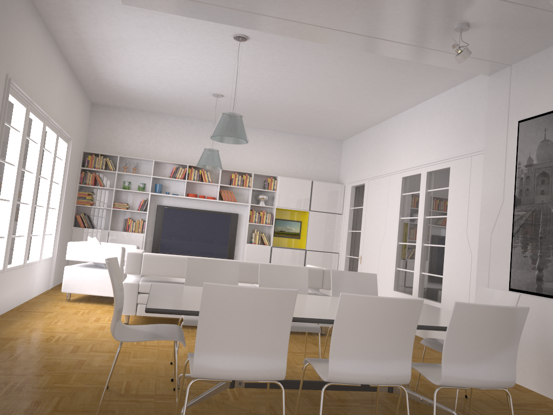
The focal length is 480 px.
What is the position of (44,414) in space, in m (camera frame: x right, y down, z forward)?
(-1.37, 1.29, 2.84)

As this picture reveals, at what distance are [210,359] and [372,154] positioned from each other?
23.8 ft

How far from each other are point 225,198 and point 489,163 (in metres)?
5.56

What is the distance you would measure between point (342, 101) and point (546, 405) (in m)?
5.18

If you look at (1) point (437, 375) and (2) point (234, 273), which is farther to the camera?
(2) point (234, 273)

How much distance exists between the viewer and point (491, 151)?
5.45 meters

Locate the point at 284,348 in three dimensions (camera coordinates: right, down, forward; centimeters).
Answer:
(4, 77, 244)

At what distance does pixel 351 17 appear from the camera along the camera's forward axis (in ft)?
14.9

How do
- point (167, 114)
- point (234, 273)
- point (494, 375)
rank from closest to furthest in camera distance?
point (494, 375)
point (234, 273)
point (167, 114)

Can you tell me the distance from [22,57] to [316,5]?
126 inches

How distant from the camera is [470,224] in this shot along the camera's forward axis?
19.5ft

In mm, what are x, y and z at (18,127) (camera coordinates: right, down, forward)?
(-2939, -800, 5457)

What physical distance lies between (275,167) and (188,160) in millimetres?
1863

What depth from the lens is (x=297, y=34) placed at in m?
5.05

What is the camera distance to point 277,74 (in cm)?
686

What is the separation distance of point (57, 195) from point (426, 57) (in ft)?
19.6

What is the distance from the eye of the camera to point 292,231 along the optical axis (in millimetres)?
10296

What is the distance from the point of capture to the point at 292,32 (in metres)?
5.00

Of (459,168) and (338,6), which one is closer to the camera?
(338,6)

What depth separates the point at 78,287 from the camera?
6749 mm

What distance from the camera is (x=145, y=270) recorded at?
5.62 m

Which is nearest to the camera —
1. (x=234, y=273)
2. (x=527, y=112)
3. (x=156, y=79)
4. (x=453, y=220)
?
(x=234, y=273)

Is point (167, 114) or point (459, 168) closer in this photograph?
point (459, 168)
